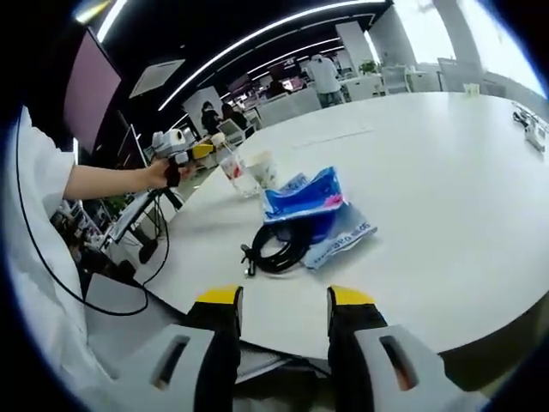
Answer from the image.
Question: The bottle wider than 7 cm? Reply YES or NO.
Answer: NO

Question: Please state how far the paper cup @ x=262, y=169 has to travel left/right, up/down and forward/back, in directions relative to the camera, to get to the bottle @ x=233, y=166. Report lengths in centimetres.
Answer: left: 7.0; up: 1.2; forward: 1.6

